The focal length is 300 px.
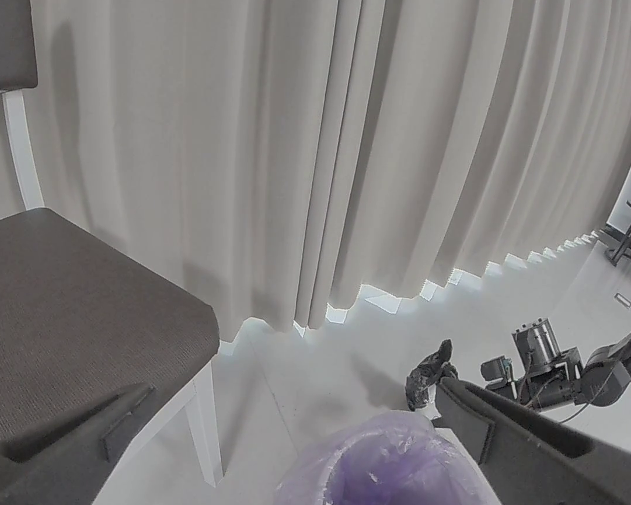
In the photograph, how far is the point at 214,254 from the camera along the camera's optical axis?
1.923ft

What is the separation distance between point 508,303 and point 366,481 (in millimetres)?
999

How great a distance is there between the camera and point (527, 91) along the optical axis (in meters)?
0.791

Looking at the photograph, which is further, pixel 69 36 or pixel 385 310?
pixel 385 310

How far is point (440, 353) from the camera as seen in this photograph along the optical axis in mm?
613

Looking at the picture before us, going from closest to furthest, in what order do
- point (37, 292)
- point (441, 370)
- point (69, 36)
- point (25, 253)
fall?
point (37, 292)
point (25, 253)
point (69, 36)
point (441, 370)

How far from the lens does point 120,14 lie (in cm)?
29.2

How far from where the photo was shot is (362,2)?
1.361 feet

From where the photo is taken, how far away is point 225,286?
24.56 inches

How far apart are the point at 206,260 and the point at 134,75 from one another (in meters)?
0.375

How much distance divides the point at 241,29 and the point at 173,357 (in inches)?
17.34

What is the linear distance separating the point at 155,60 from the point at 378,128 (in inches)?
17.97

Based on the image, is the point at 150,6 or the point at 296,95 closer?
the point at 150,6

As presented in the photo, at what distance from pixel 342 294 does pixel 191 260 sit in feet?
1.426

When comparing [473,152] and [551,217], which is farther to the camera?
[551,217]

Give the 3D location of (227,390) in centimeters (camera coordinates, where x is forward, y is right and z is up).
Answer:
(62.8, -19.2, -31.4)

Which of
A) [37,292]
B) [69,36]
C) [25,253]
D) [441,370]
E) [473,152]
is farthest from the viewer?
[473,152]

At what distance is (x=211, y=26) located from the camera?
36.9 centimetres

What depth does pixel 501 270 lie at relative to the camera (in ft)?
4.343

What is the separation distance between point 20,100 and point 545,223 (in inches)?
72.20

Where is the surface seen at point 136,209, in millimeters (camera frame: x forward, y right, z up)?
(469, -313, 75)

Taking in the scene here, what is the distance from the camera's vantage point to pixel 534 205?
120.8cm

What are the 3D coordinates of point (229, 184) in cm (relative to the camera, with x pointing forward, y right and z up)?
(50.1, -14.8, 11.9)
